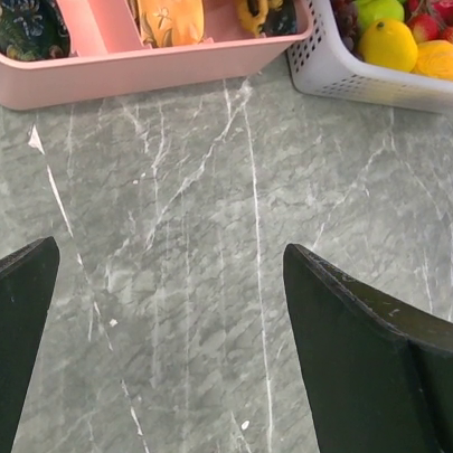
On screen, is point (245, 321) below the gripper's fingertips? yes
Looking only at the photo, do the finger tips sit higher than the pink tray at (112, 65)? no
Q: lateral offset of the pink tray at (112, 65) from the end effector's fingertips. left: 5.3 centimeters
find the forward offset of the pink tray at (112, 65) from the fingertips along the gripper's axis 20.5 centimeters
